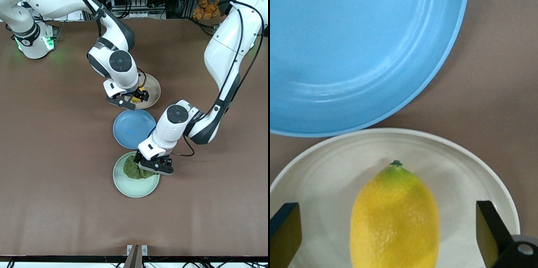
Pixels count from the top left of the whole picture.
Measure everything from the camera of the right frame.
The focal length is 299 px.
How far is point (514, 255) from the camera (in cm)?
10.1
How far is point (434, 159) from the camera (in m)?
0.208
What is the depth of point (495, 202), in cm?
21.4
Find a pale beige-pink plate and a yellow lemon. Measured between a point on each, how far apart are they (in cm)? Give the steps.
Pale beige-pink plate: at (314, 173), depth ~ 21.7 cm
Yellow lemon: at (395, 227), depth ~ 17.3 cm
Offset in the image plane ~ 6.5 cm
Depth offset = 21.7 - 17.3 = 4.4 cm
Total distance = sqrt(offset in the image plane**2 + depth offset**2) = sqrt(6.5**2 + 4.4**2) = 7.8 cm
